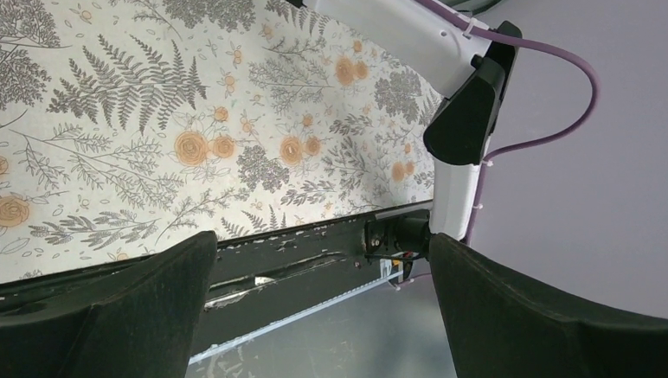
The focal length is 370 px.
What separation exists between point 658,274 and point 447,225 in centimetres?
46.6

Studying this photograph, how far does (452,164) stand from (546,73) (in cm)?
52.1

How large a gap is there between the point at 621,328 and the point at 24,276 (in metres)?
0.418

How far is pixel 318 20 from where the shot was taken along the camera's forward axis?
1.829 feet

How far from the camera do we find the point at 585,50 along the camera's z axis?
73.2 cm

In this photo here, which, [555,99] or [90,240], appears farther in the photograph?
[555,99]

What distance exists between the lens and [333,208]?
594 mm

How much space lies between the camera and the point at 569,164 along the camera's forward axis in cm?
77.5

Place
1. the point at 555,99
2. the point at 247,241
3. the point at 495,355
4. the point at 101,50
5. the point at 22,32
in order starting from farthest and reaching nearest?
1. the point at 555,99
2. the point at 247,241
3. the point at 101,50
4. the point at 22,32
5. the point at 495,355

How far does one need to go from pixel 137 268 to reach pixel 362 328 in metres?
0.603

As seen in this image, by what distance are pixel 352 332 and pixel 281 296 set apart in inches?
7.04

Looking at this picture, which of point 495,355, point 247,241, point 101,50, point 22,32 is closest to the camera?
point 495,355

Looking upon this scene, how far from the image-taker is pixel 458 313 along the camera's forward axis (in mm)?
117

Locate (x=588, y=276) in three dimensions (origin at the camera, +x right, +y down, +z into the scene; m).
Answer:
(0.529, 0.182, 0.772)

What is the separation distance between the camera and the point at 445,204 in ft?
1.715

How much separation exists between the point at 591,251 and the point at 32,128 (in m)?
0.928

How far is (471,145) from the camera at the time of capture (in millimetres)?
388

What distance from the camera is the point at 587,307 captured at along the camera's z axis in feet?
0.248

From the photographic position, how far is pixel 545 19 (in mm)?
774

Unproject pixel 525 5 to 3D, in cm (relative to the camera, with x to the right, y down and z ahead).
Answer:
(41.2, -39.5, 79.7)

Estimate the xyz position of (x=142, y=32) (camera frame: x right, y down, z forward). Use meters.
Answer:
(-0.201, -0.164, 0.383)

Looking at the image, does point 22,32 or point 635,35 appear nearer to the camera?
point 22,32

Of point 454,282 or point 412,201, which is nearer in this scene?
point 454,282
